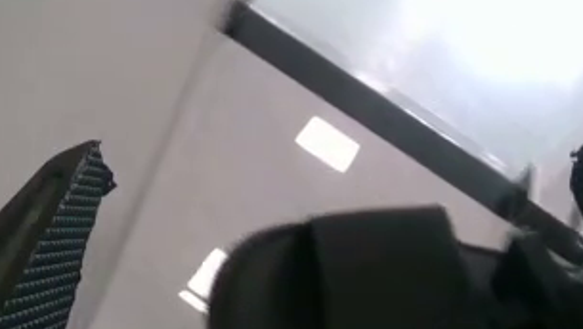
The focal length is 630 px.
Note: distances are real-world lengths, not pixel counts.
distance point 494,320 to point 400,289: 5.1 cm
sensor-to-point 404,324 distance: 28.2 cm
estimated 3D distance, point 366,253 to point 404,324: 3.8 cm
